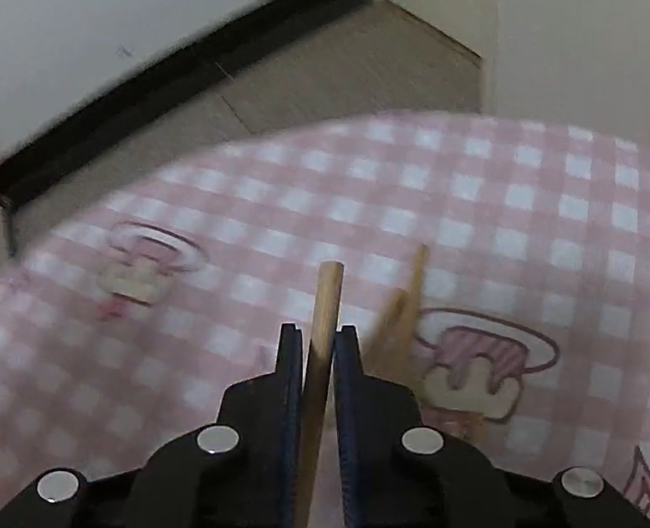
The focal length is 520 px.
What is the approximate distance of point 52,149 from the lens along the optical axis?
54.41 inches

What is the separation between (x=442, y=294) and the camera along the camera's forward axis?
0.636 feet

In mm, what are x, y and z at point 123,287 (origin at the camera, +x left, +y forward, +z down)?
(93, 226, 12)

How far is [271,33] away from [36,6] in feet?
2.367

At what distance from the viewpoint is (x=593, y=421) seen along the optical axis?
0.514 feet

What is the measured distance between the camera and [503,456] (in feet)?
0.521

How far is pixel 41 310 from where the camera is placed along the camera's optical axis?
0.750 ft

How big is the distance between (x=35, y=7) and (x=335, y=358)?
1.398 meters

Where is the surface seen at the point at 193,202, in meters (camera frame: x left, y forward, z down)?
(0.064, 0.244, -0.029)

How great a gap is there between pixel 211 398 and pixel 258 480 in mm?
120

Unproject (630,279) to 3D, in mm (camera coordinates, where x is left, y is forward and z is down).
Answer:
(-120, 178, 8)

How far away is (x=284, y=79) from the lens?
136.9 centimetres

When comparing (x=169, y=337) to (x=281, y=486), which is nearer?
(x=281, y=486)

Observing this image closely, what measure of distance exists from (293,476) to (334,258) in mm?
139

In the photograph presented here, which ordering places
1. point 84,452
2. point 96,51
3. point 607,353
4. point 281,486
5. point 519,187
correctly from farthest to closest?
point 96,51 → point 519,187 → point 84,452 → point 607,353 → point 281,486

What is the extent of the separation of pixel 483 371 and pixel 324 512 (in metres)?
0.074

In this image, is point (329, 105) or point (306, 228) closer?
point (306, 228)

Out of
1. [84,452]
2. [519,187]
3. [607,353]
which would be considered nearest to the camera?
[607,353]

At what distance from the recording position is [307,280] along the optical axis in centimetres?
21.0

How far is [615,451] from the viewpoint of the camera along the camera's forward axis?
149 mm

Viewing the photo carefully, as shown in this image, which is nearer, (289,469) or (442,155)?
(289,469)

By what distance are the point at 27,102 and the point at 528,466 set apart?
152.0 centimetres

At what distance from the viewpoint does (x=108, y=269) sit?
0.233 metres
